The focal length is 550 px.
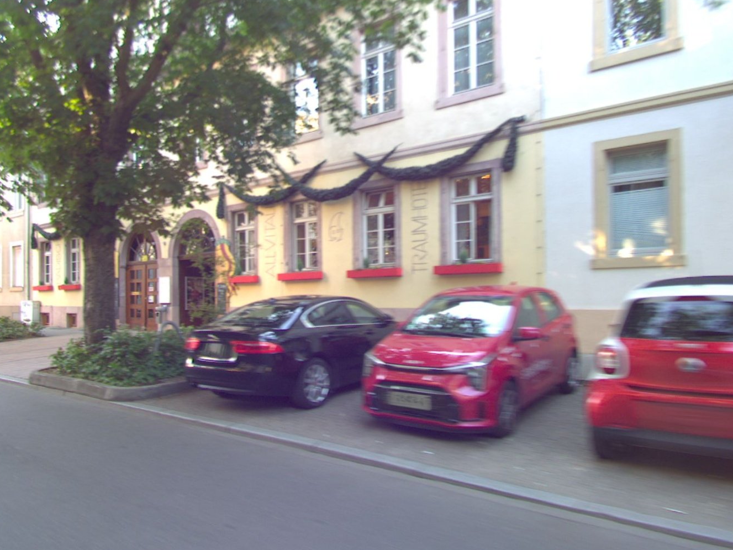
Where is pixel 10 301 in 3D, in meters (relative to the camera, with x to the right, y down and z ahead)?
(-16.97, 1.22, 25.50)

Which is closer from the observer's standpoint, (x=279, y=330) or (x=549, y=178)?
(x=279, y=330)

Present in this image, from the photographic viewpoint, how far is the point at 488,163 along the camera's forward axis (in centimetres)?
1157

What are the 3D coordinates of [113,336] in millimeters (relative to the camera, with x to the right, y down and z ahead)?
(-4298, 1017, 9159)

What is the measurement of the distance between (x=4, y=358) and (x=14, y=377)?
3690 millimetres

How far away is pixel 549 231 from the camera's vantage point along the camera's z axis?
1078 cm

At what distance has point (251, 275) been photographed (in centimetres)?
1589

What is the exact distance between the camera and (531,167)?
11.1 meters

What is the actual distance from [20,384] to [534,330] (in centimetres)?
873

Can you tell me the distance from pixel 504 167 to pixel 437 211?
5.72ft

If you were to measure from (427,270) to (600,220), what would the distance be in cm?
364

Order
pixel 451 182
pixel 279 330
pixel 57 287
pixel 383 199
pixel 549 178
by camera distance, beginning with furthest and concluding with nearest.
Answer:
pixel 57 287 → pixel 383 199 → pixel 451 182 → pixel 549 178 → pixel 279 330

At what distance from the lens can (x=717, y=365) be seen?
4.26 meters

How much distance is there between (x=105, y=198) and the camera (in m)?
8.27

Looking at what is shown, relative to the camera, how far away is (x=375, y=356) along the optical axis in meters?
6.02

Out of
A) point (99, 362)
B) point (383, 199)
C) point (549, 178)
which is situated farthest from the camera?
point (383, 199)

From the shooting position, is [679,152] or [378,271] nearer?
[679,152]

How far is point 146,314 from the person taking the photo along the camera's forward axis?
1929cm

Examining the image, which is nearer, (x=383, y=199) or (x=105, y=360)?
(x=105, y=360)

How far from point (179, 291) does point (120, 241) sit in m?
9.45

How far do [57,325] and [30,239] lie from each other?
4624mm

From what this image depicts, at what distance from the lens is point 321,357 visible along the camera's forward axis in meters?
7.32

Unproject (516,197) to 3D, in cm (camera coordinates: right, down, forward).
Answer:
(298, -150, 1117)
